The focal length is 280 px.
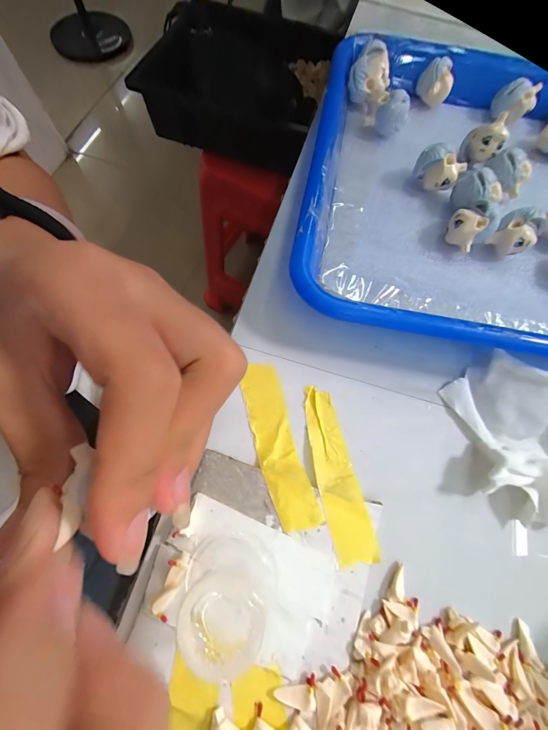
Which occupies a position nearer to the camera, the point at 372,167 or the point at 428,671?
the point at 428,671

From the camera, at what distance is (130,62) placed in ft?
4.968

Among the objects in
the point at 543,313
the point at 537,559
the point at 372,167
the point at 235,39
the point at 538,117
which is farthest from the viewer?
the point at 235,39

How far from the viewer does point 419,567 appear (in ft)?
0.461

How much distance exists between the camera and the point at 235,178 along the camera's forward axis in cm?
59.9

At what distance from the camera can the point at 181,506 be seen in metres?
0.081

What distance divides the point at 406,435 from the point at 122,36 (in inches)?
92.88

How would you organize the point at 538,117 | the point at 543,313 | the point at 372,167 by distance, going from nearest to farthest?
the point at 543,313
the point at 372,167
the point at 538,117

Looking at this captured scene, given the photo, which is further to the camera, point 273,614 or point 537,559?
point 537,559

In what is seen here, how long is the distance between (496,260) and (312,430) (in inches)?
6.42

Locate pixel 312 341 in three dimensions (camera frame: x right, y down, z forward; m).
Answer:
(0.022, -0.013, 0.156)

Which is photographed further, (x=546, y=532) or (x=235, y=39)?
(x=235, y=39)

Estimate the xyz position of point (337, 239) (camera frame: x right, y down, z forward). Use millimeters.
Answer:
(41, -80, 177)

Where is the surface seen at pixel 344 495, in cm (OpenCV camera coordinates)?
(3.4, 6.3, 13.5)

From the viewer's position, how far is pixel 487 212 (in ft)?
0.520

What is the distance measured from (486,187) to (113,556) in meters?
0.249

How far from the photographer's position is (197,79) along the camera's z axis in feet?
1.822

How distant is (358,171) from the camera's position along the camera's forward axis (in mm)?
194

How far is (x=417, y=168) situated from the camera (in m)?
0.183

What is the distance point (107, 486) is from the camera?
0.063 meters

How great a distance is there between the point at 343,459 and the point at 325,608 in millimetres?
62

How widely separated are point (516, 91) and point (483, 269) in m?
0.147

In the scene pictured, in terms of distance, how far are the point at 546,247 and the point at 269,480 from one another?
0.755ft
